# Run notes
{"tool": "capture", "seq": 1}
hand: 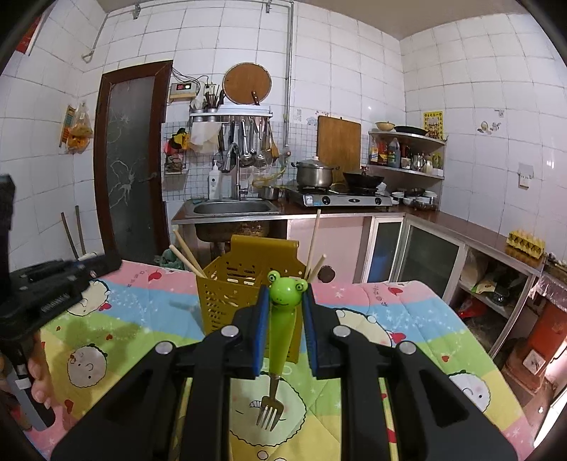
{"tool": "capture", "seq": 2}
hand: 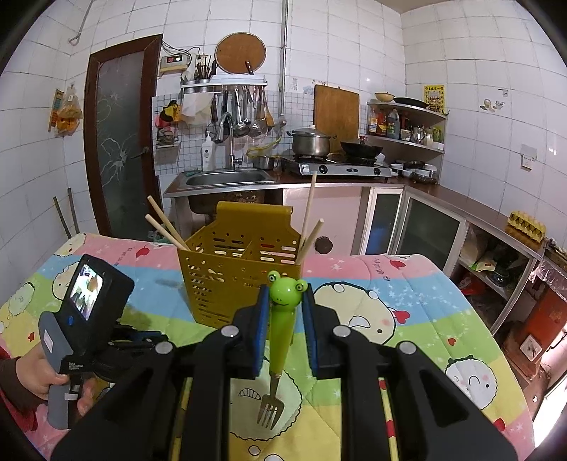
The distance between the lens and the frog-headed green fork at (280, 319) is 0.11 meters.
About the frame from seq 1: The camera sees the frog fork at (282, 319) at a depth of 0.11 meters.
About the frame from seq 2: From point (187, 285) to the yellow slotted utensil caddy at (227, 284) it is 0.06 meters.
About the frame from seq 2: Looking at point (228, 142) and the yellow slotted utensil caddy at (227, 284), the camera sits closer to the yellow slotted utensil caddy at (227, 284).
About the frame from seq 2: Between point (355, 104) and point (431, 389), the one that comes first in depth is point (431, 389).
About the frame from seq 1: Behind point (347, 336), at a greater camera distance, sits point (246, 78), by 1.25 meters.
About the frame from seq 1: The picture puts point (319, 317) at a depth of 0.09 meters.
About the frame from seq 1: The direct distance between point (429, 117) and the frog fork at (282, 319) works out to 2.32 meters.
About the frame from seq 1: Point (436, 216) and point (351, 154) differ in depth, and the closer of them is point (436, 216).
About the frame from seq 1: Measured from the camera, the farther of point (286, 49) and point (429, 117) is point (429, 117).
